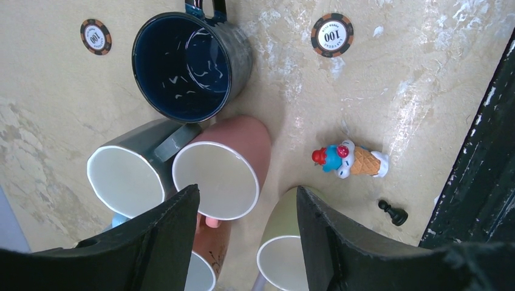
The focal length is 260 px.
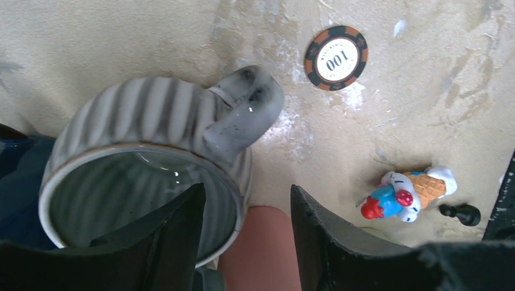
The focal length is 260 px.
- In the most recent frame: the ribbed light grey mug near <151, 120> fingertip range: 6.8 cm
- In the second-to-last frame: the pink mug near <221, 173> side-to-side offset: 2.9 cm left
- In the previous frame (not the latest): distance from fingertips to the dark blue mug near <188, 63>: 19.3 cm
